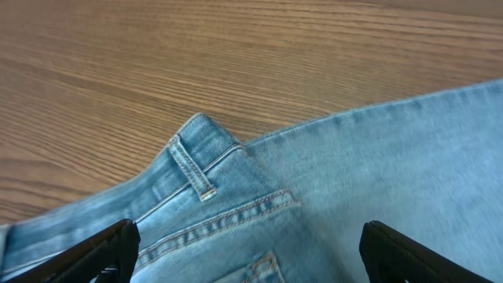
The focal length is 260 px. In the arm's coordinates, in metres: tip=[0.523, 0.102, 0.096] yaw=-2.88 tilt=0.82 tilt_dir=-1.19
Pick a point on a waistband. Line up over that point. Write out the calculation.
Waistband: at (44, 235)
Spot straight below the gripper: (267, 239)
Error right in the picture ≈ -0.180 m
Error up in the picture ≈ 0.002 m
Picture right, in the arm's axes = (cos(yaw), sin(yaw)) = (cos(-2.88), sin(-2.88)) = (-0.966, -0.259)
Picture up, in the arm's axes = (-sin(yaw), cos(yaw)) = (0.259, -0.966)
Move = error right × picture right + error up × picture up = -0.180 × (-0.966, -0.259) + 0.002 × (0.259, -0.966) = (0.174, 0.045) m
New position = tip + move = (0.523, 0.102) + (0.174, 0.045) = (0.697, 0.147) m
Distance to move = √(0.174² + 0.045²) = 0.180 m
Lined up to begin with (within 0.02 m)? 0.180 ≥ 0.02, so no
